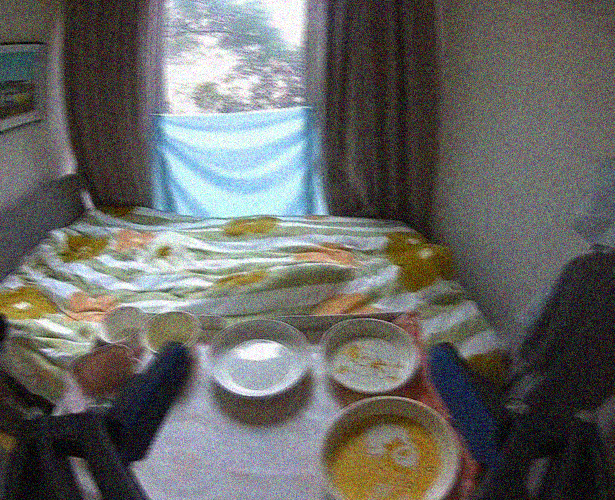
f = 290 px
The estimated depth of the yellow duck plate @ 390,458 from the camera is 0.288 m.
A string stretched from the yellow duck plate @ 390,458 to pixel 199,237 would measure 1.110 m.
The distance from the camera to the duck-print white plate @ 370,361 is 0.455 m.
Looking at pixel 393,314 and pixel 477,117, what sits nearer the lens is pixel 393,314.
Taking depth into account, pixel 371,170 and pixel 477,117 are 0.596 m apart.
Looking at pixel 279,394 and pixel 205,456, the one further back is pixel 279,394.
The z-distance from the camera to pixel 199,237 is 1.176 m.
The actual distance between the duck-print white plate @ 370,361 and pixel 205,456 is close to 0.309 m.
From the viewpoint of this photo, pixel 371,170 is 1.353 m away.
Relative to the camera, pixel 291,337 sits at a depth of 0.495 m.
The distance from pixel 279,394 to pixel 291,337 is 0.129 m.
